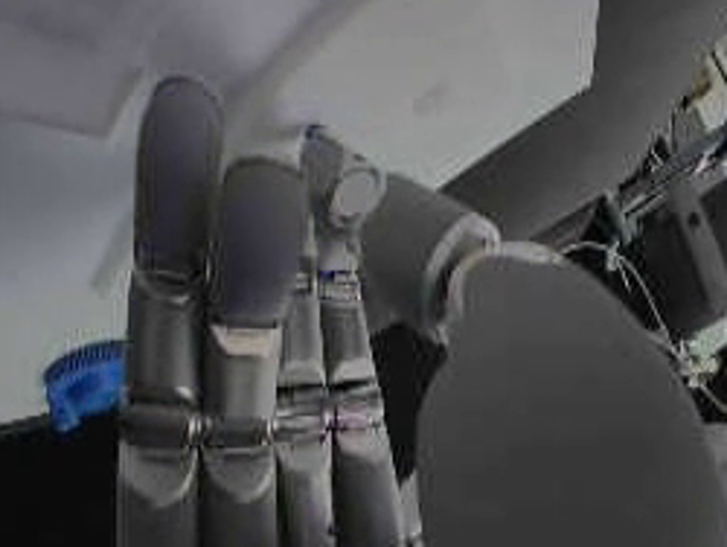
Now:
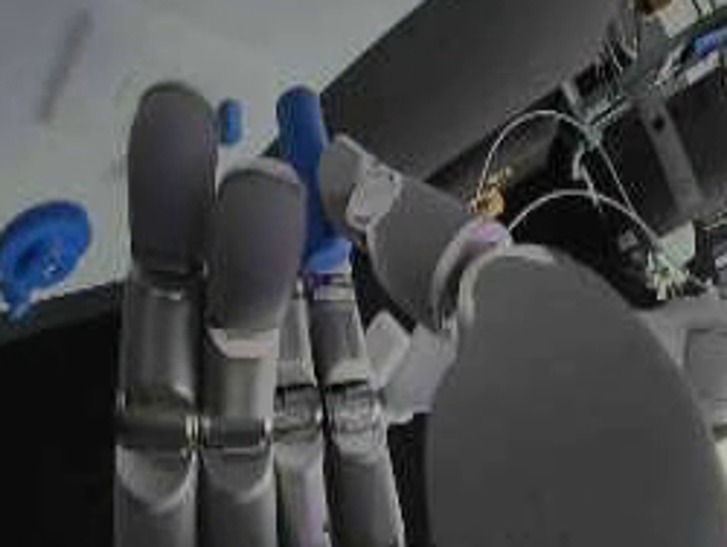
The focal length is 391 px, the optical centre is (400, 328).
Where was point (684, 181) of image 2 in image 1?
[719, 281]
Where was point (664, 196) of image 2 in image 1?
[698, 296]
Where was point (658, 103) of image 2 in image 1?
[694, 198]
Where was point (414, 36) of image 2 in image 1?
[463, 188]
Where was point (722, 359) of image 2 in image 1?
out of view
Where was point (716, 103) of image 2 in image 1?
out of view
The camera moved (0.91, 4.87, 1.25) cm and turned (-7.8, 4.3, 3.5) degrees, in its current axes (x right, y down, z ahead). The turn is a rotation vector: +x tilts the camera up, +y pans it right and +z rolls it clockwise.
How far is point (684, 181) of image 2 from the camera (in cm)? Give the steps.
Same point in image 1: (719, 281)
Lens distortion: too large to triangulate
Estimated depth ≈ 88.9 cm
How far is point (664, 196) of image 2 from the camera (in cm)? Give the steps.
Same point in image 1: (698, 296)
Lens distortion: too large to triangulate
Estimated depth ≈ 95.0 cm
